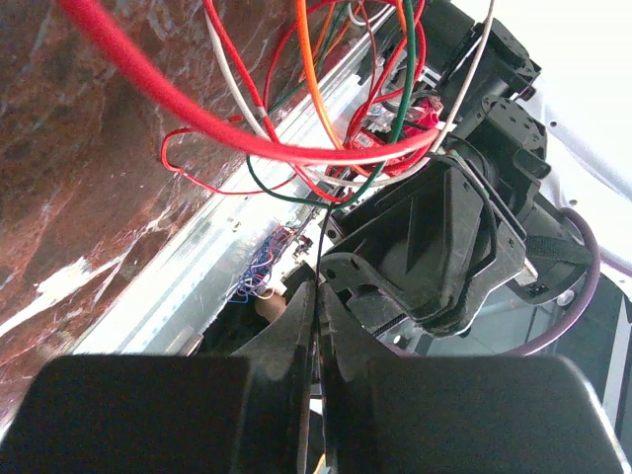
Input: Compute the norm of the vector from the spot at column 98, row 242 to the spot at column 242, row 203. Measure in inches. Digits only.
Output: 6.6
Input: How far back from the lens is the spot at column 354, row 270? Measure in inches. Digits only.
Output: 7.8
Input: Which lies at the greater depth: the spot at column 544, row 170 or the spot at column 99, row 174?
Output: spot at column 544, row 170
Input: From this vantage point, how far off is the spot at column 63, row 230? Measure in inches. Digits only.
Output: 4.3
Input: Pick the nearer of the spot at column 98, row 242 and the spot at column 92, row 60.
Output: spot at column 92, row 60
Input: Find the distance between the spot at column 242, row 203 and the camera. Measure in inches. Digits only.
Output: 11.8
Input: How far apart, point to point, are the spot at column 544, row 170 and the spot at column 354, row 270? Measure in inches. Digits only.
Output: 7.3
